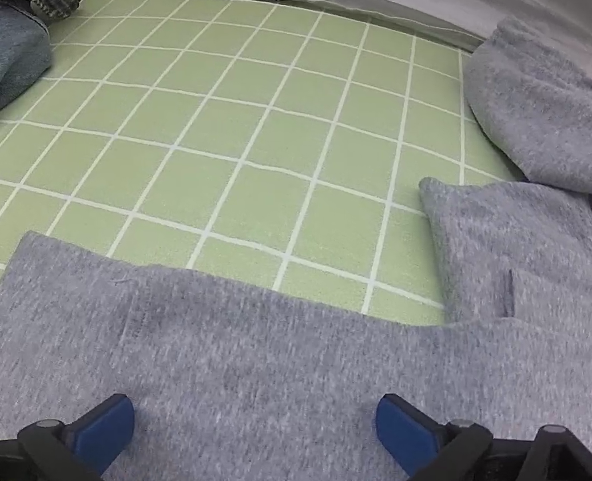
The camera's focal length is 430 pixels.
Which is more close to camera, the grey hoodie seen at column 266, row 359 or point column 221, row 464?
point column 221, row 464
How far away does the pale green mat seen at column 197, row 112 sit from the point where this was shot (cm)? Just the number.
24
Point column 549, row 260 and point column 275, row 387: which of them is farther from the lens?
point column 549, row 260
